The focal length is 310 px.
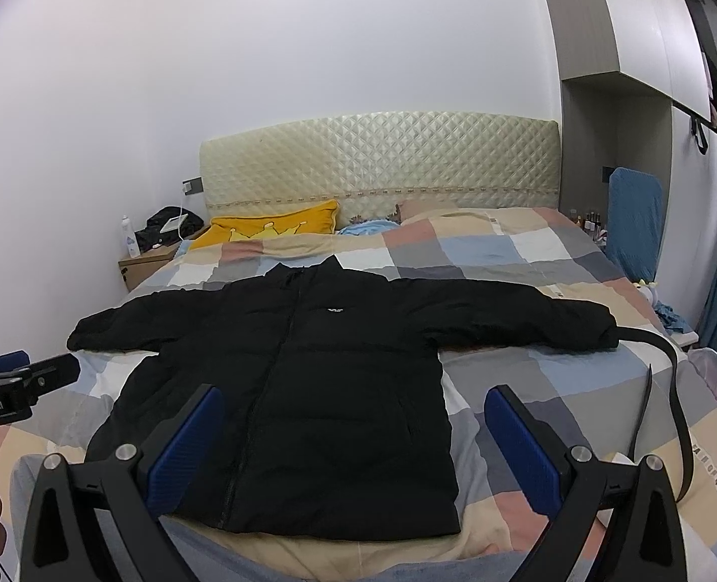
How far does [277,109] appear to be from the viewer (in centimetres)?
126.5

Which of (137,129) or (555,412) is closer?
(555,412)

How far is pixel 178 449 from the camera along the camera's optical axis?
7.0 centimetres

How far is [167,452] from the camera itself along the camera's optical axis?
65 millimetres

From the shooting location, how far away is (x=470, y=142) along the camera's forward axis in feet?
3.859

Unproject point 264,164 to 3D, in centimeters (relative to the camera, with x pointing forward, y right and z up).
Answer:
(131.1, -43.4, 59.0)

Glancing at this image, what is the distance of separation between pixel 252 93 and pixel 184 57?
0.530 metres

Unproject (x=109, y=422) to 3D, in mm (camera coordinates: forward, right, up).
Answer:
(369, -430, -226)

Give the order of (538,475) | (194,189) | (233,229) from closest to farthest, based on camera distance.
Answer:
(538,475)
(233,229)
(194,189)

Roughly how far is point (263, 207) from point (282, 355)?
1.039 metres

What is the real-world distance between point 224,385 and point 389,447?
294 millimetres

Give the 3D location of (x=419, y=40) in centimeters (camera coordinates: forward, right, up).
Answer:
(106.0, 28.5, 115.5)

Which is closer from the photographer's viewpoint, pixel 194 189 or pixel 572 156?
pixel 572 156

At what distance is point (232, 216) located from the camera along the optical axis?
4.557 ft

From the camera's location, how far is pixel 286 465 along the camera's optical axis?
1.051 feet

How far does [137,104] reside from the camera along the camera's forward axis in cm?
123.0

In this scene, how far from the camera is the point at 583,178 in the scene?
117.4 centimetres

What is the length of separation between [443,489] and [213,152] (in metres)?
1.590

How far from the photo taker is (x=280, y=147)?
50.18 inches

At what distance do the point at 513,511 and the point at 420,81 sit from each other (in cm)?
151.3

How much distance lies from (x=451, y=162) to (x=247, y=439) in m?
1.278

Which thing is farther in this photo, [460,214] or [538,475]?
[460,214]

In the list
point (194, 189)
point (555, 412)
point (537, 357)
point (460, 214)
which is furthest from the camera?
point (194, 189)
